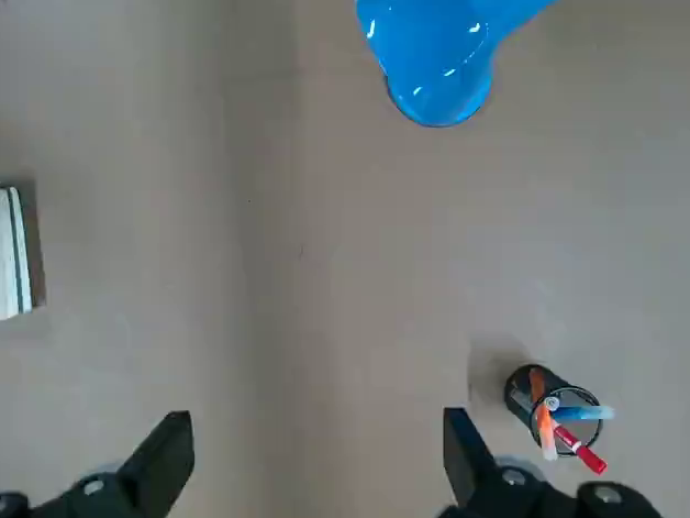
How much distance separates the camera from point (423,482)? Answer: About 0.610 m
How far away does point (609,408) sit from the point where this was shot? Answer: About 0.510 m
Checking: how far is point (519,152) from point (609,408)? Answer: About 0.344 m
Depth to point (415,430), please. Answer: About 0.605 m
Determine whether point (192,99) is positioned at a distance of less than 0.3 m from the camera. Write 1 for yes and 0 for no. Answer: 0
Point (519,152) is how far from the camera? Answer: About 0.578 m
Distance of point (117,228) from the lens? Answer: About 0.580 m
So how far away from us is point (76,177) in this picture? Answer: About 0.574 m
